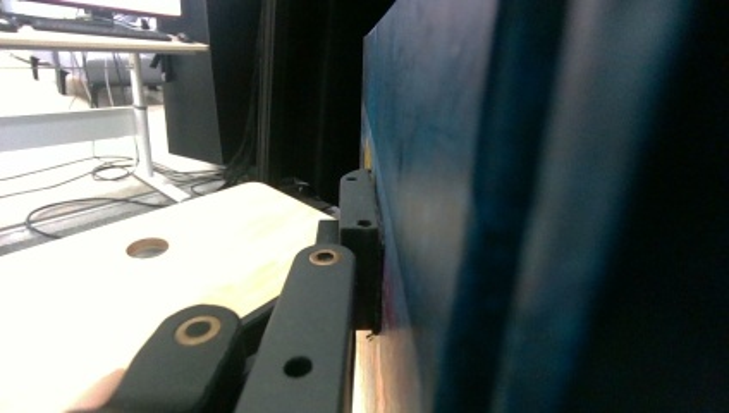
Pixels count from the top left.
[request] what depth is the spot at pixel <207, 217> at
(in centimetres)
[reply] roughly 56.2 cm
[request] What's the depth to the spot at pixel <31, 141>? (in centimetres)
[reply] roughly 150.7 cm
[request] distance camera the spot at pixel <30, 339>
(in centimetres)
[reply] roughly 33.4 cm
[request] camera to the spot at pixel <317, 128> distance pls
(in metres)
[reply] roughly 1.598 m
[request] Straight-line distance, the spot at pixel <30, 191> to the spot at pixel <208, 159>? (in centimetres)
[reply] roughly 79.0 cm
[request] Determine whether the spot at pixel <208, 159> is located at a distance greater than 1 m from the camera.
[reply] yep
